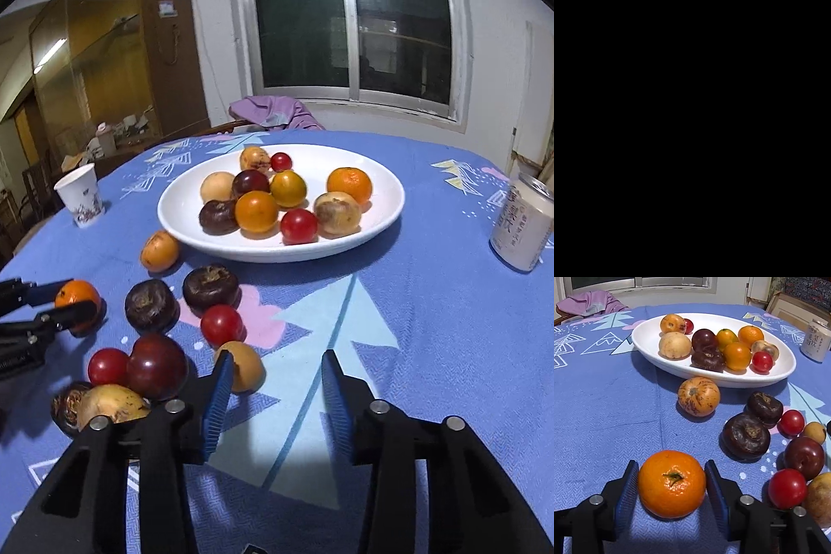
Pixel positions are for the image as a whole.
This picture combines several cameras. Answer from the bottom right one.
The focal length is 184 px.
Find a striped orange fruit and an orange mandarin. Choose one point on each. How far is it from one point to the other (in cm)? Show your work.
Striped orange fruit: pixel (698, 396), depth ≈ 16.2 cm
Orange mandarin: pixel (672, 484), depth ≈ 9.7 cm
Offset across the image ≈ 6.1 cm
Depth offset = 16.2 - 9.7 = 6.5 cm
Total distance = sqrt(offset across the image^2 + depth offset^2) = sqrt(6.1^2 + 6.5^2) = 8.9 cm
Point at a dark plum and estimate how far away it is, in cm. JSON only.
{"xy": [804, 458], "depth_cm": 11.6}
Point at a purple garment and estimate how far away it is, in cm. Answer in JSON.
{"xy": [590, 302], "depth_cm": 79.8}
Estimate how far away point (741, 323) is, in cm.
32.2
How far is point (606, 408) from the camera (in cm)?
19.1
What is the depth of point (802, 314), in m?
0.906
